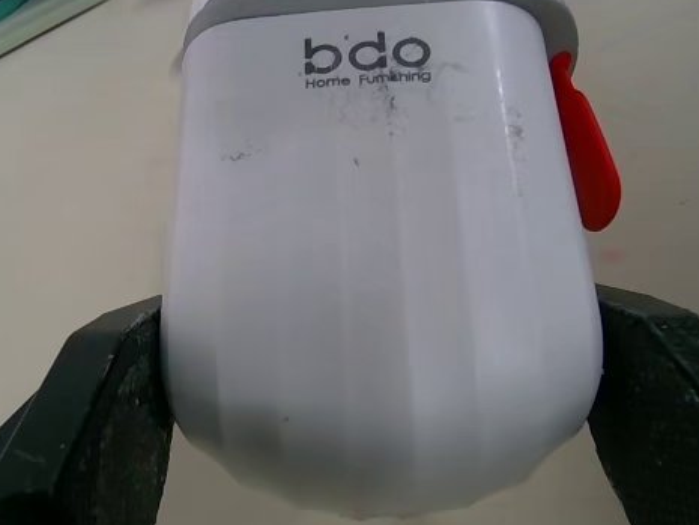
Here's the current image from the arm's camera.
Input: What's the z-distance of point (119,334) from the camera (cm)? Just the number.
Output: 7.5
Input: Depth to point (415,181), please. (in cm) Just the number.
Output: 8.0
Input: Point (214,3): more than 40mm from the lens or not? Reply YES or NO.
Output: YES
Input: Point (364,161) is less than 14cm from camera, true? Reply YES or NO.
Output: YES
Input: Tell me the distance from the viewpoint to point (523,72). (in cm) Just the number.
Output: 9.0
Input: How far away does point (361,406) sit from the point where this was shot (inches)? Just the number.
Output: 2.8
